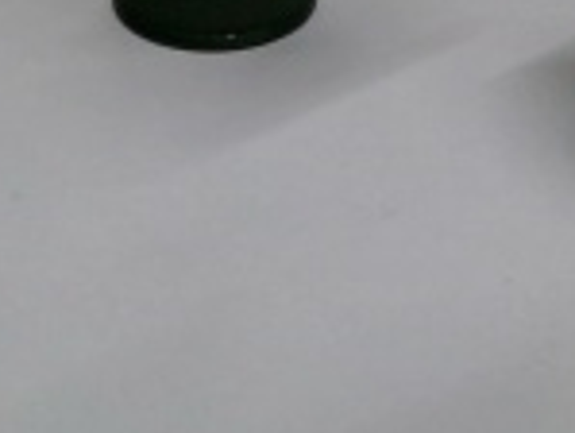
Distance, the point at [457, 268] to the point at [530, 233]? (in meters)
approx. 0.028m
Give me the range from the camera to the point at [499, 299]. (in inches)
approx. 9.0in
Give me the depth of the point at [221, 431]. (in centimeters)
approx. 19.7cm
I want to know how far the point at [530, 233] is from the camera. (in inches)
approx. 9.7in
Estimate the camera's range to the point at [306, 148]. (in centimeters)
approx. 27.2cm
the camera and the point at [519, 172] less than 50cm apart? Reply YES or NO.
YES
